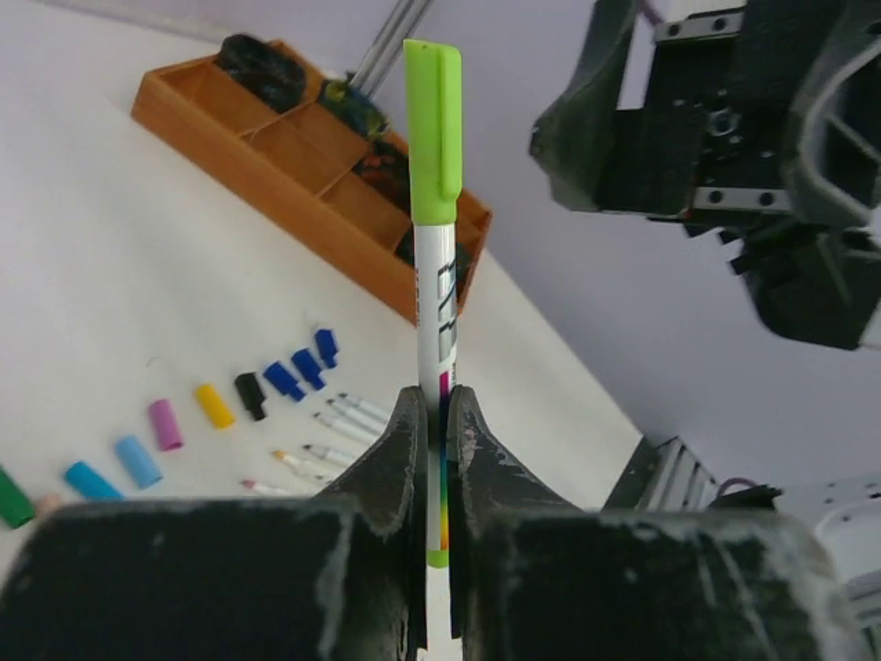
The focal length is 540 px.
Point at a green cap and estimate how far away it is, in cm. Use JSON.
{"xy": [432, 65], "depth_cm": 11.5}
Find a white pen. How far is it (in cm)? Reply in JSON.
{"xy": [347, 427], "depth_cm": 40.5}
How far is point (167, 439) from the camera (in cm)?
31.3
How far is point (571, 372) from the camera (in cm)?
69.6
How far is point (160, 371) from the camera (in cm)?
34.4
